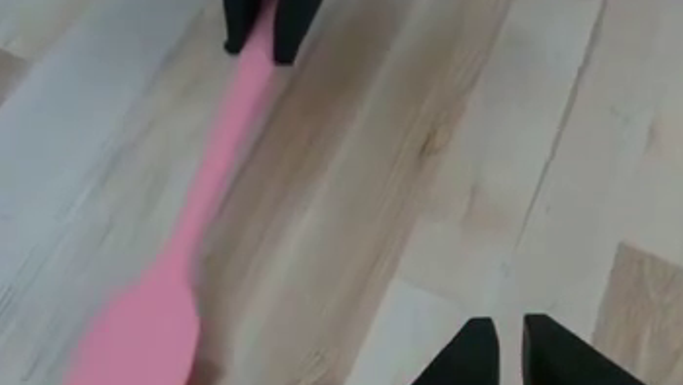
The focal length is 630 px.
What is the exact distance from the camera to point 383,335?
0.248 meters

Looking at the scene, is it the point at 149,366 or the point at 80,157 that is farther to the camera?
the point at 80,157

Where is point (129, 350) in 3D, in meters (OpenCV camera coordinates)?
(-0.075, 0.058, 0.243)

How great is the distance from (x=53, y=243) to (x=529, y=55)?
0.739 feet

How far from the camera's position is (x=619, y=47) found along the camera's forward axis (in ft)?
1.027

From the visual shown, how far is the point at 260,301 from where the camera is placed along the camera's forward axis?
254mm

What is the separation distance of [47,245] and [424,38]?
18.6 cm

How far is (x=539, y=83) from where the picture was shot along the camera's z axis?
0.302 m

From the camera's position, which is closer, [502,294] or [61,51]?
[502,294]

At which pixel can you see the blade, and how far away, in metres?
[121, 358], 0.242 metres

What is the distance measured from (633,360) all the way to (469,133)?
4.86 inches

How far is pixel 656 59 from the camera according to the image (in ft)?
1.019

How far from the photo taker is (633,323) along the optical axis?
24.9 centimetres

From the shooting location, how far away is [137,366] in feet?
0.787

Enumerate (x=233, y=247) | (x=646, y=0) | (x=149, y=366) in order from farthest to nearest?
(x=646, y=0), (x=233, y=247), (x=149, y=366)

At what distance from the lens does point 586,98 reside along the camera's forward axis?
298 mm

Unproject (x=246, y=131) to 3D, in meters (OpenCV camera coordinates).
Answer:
(-0.039, -0.025, 0.286)

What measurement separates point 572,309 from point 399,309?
0.074 metres
